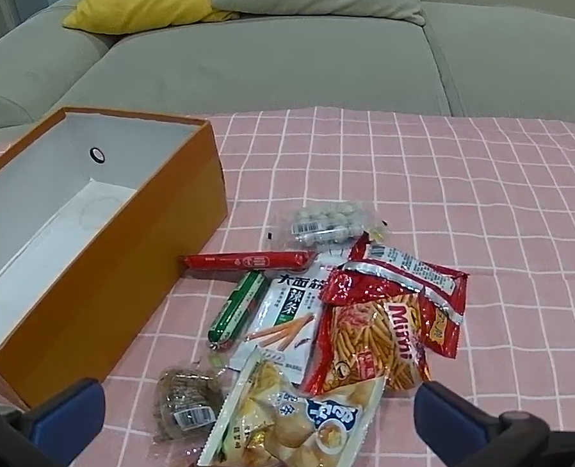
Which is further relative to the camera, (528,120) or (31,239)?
(528,120)

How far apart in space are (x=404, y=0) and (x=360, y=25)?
135mm

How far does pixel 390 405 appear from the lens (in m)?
0.340

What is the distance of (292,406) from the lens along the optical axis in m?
0.280

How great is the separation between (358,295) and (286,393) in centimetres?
12.2

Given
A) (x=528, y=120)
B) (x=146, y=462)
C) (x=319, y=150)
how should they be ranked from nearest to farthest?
(x=146, y=462), (x=319, y=150), (x=528, y=120)

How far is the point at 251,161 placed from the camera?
580 mm

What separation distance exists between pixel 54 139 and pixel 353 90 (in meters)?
0.442

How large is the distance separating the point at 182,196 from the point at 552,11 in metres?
1.152

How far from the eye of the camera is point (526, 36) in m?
0.865

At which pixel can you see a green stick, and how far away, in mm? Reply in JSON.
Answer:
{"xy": [237, 309], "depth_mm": 391}

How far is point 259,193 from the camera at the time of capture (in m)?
0.531

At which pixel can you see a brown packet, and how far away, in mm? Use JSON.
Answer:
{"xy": [185, 396], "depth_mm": 324}

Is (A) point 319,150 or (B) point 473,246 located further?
(A) point 319,150

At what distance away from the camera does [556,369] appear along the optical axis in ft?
1.126

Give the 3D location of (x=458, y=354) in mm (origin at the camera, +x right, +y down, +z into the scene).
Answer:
(140, 96, 366)

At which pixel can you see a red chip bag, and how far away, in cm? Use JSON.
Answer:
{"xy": [387, 325], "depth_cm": 33.4}

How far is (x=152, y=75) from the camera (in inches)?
31.25

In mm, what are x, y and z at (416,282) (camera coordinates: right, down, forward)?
(107, 39, 385)

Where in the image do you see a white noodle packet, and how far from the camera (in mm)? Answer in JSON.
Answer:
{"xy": [291, 312], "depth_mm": 395}

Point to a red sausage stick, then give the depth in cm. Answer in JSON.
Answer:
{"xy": [245, 261], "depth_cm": 41.8}

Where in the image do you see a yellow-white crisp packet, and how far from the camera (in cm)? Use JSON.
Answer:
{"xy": [301, 427], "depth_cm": 27.4}

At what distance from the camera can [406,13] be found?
91.2cm
